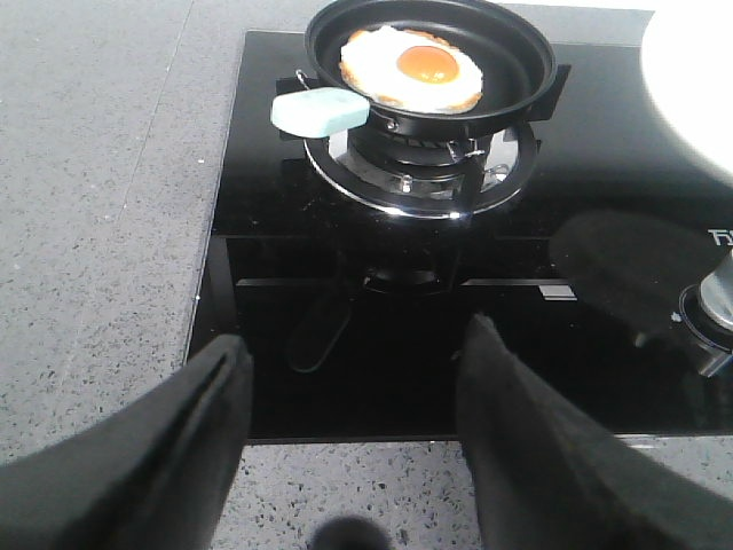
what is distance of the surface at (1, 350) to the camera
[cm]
30.0 cm

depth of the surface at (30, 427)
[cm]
27.2 cm

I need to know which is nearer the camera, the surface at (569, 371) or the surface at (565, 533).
the surface at (565, 533)

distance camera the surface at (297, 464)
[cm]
26.8 cm

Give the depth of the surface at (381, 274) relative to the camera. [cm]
34.9 cm

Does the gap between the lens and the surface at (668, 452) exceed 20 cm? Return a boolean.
true

